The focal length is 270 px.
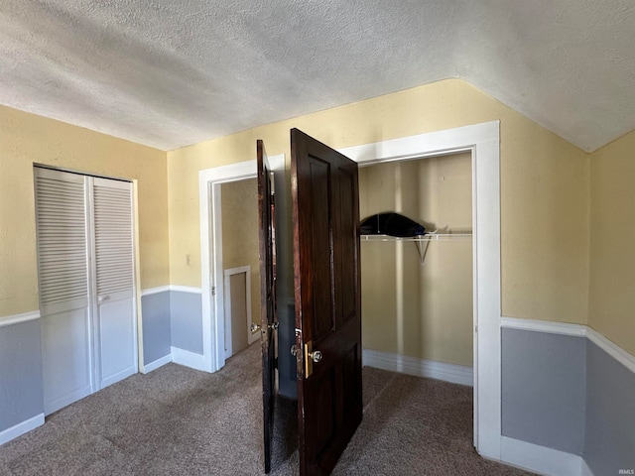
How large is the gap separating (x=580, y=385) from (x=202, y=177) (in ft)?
10.9

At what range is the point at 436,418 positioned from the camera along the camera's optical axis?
2.08 metres

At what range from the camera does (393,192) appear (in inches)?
113

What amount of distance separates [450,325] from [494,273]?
3.96 feet

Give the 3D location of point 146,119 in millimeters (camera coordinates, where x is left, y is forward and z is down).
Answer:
(1416, 2246, -981)

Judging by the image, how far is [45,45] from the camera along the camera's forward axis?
134cm

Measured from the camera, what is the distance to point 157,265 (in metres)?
3.02

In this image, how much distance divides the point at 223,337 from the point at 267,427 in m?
1.58

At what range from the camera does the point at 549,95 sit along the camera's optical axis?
1283mm

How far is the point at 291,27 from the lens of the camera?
49.1 inches

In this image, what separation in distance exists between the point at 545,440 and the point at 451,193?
1.93 metres

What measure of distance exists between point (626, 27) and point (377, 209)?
2184 millimetres

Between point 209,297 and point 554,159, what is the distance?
2.97 metres

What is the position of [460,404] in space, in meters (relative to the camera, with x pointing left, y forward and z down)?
(-1.19, 2.26, 1.38)

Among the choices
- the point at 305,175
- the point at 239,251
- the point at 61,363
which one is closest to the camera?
the point at 305,175

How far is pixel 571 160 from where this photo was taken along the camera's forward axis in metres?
1.50

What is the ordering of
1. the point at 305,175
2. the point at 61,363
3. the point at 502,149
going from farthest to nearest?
the point at 61,363, the point at 502,149, the point at 305,175

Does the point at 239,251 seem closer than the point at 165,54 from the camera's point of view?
No

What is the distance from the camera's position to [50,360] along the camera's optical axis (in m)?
2.25

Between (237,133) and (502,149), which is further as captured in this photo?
(237,133)

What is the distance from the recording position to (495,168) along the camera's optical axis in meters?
1.63

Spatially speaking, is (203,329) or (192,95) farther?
(203,329)

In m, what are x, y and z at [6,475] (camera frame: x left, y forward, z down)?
(1.88, 1.64, 1.44)
